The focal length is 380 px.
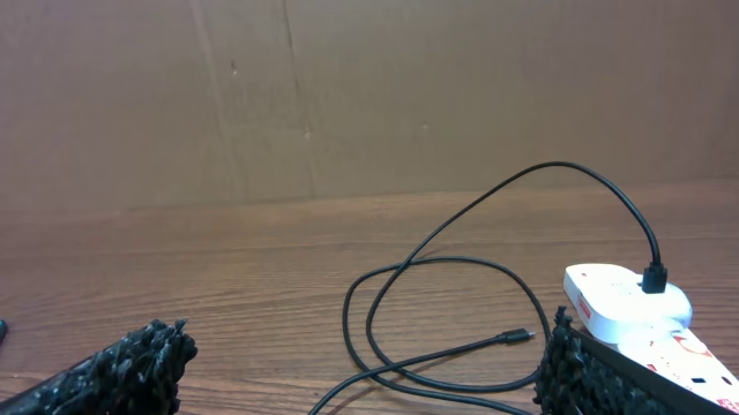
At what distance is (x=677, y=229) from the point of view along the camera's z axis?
0.452 metres

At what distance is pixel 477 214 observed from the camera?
54.3cm

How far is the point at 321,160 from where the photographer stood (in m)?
0.634

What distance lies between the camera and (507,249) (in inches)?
17.92

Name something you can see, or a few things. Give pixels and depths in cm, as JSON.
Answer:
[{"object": "strip", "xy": [647, 317], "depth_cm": 26.8}]

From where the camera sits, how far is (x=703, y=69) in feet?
1.679

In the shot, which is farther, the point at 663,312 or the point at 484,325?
the point at 484,325

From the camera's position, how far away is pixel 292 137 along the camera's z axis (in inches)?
24.53

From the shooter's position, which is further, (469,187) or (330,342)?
(469,187)

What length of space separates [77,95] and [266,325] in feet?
1.841

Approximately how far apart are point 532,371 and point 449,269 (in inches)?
5.98

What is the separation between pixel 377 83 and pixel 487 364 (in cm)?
42.2

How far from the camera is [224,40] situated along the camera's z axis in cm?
57.1

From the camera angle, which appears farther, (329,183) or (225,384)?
(329,183)

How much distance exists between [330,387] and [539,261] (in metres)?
0.272

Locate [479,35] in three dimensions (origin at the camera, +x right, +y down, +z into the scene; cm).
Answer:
(16.1, -24.2, 52.8)

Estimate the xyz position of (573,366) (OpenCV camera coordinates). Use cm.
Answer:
(4.6, 3.6, 8.3)

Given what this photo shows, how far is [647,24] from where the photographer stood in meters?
0.498
